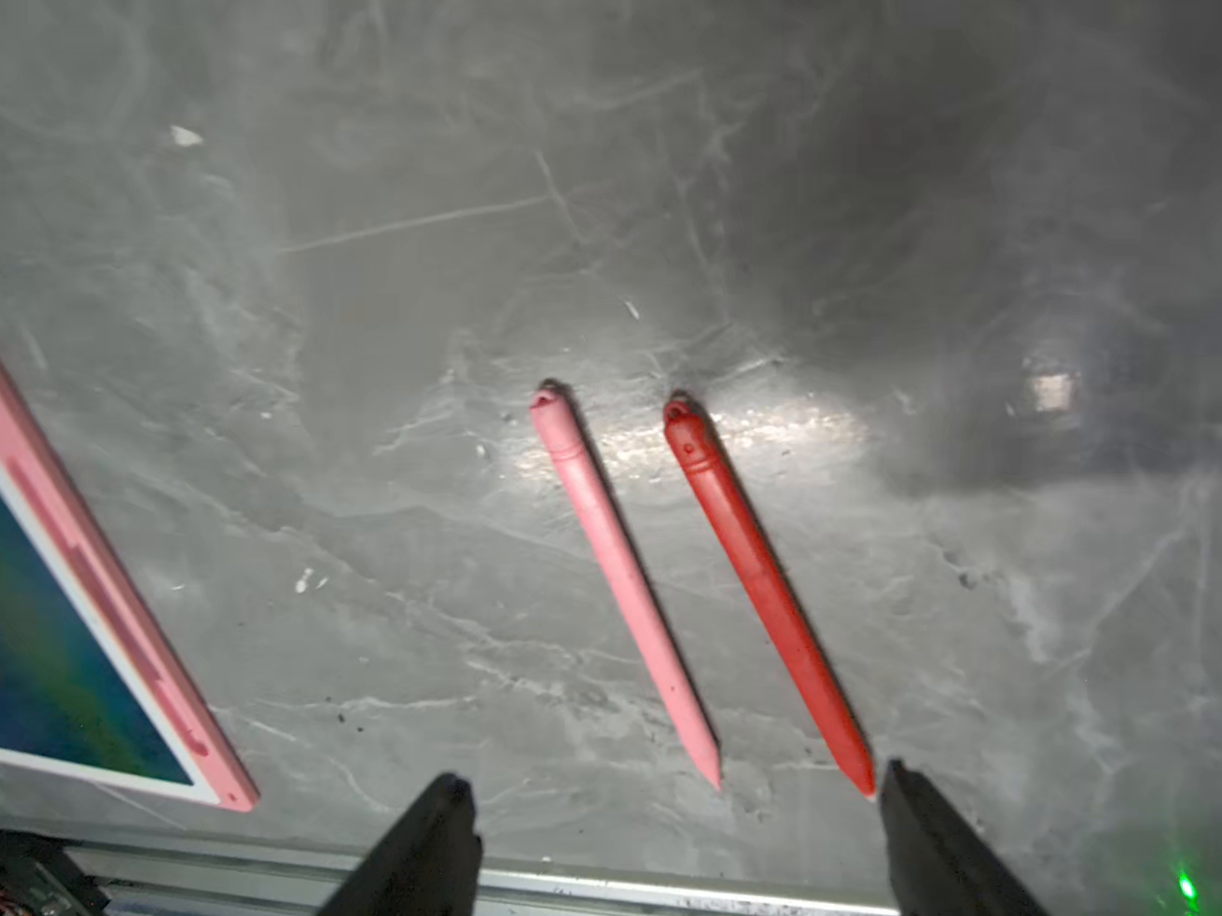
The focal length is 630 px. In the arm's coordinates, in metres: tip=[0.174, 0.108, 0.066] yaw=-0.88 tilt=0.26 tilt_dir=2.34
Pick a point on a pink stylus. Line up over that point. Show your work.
Pink stylus: pixel (623, 575)
Spot straight below the gripper: (713, 558)
Offset right in the image ≈ -0.022 m
Offset up in the image ≈ -0.006 m
Image right, in the arm's axes = (cos(yaw), sin(yaw)) = (cos(-0.88), sin(-0.88)) = (0.637, -0.771)
Image up, in the arm's axes = (-sin(yaw), cos(yaw)) = (0.771, 0.637)
Move = offset right × image right + offset up × image up = -0.022 × (0.637, -0.771) + (-0.006) × (0.771, 0.637) = (-0.019, 0.013) m
Goal = tip + move = (0.174, 0.108) + (-0.019, 0.013) = (0.155, 0.121) m
Distance to move = √((-0.019)² + 0.013²) = 0.023 m
Lined up before the move (within 0.02 m)? 0.023 ≥ 0.02, so no
